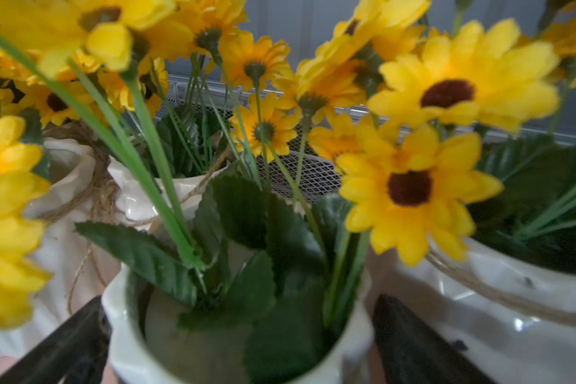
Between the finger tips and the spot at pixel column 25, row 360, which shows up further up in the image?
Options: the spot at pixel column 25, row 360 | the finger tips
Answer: the finger tips
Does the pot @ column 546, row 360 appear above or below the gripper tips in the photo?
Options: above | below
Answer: below
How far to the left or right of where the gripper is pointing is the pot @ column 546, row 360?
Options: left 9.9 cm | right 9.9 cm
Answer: right 9.9 cm
